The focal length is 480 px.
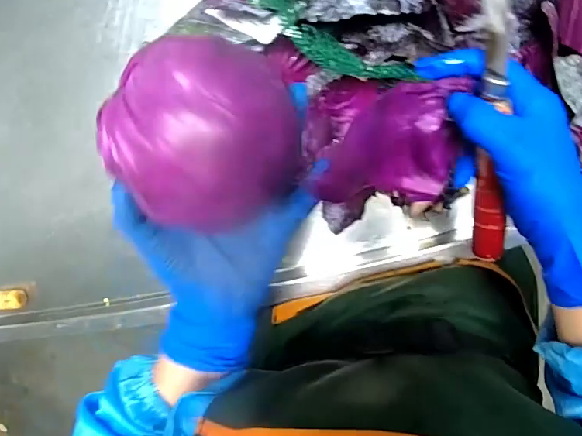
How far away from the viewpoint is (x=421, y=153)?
0.946 feet

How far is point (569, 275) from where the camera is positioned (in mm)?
245

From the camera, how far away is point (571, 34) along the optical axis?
329mm

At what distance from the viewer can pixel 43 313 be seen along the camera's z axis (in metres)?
0.56

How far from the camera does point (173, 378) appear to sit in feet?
1.04

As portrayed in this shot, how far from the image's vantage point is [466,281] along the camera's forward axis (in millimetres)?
417

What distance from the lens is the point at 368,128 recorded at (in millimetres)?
251

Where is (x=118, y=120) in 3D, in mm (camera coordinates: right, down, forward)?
(-79, -45, 207)

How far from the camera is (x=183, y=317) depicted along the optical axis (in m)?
0.31

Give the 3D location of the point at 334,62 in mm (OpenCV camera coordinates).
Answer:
(37, -124, 370)

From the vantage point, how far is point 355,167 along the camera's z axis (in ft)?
0.84
